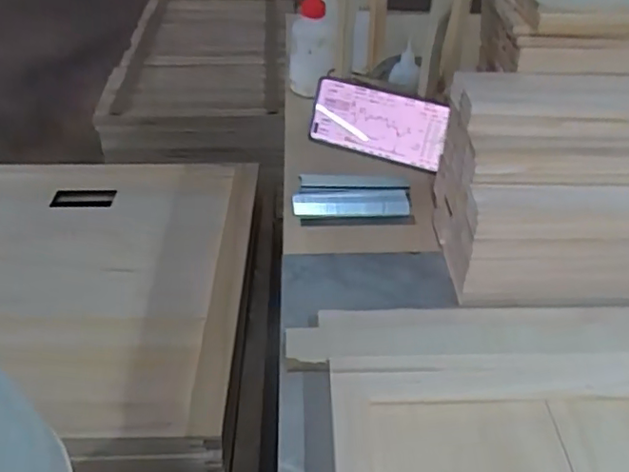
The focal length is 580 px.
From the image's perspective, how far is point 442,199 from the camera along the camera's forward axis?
1.828 feet

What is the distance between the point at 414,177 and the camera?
63.4 cm

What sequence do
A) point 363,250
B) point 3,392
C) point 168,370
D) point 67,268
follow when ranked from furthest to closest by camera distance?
1. point 67,268
2. point 168,370
3. point 363,250
4. point 3,392

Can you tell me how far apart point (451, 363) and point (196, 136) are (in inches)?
39.94

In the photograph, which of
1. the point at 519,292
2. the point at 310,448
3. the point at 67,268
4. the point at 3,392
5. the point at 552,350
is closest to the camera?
the point at 3,392

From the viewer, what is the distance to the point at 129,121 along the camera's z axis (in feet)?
4.232

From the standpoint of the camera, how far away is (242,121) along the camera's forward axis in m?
1.294

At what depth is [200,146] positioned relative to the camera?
4.398ft

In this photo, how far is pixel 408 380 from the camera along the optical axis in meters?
0.421

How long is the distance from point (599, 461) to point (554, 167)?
215 millimetres

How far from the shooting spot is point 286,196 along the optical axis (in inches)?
24.02

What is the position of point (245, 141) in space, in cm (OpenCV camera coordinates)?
(-15.8, -21.7, 132.8)

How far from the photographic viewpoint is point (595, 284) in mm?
476

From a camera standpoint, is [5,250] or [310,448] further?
[5,250]

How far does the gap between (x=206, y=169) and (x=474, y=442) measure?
24.71 inches

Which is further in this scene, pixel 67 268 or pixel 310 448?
pixel 67 268

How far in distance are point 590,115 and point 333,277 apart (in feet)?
0.837

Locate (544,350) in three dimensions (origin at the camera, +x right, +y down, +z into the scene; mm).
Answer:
(173, 86, 438)

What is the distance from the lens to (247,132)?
131.0cm

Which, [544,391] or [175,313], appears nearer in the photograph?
[544,391]

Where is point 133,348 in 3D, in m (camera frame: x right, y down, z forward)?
(-0.198, 0.123, 0.648)

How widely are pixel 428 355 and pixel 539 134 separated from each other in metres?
0.198

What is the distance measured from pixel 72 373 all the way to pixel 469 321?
1.356 feet
